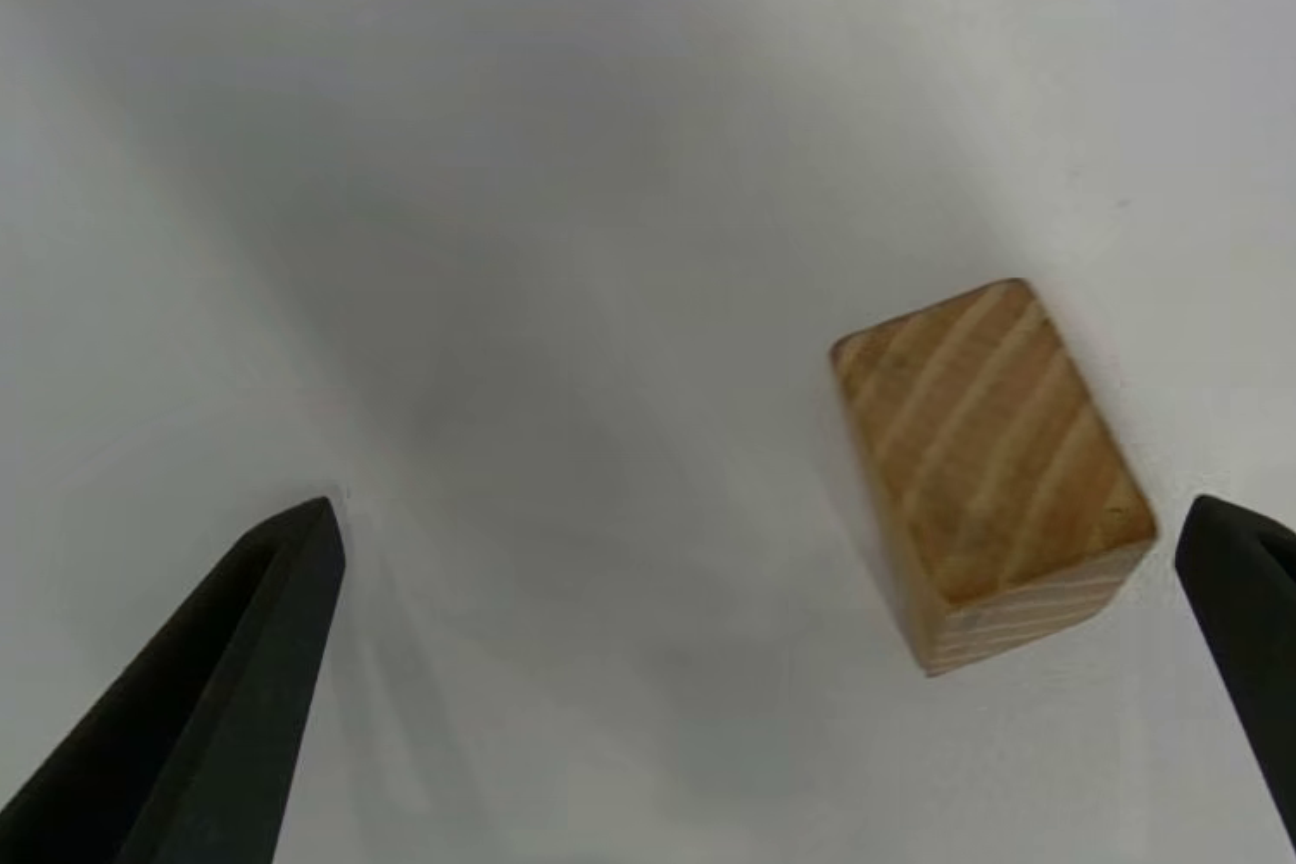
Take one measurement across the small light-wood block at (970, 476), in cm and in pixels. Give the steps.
Physical size ~ 2.7 cm
Edge pixels: (877, 510), (1106, 428)
Size in pixels = sqrt((1106 - 877)**2 + (510 - 428)**2) = 243 px
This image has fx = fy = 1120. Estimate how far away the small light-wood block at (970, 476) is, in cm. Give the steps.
Depth = focal length * physical size / size in pixels = 1120 * 2.7 / 243 = 12.4 cm
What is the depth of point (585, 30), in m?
0.113
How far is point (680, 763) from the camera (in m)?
0.152
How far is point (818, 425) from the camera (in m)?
0.134
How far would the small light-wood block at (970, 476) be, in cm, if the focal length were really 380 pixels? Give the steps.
Depth = focal length * physical size / size in pixels = 380 * 2.7 / 243 = 4.2 cm
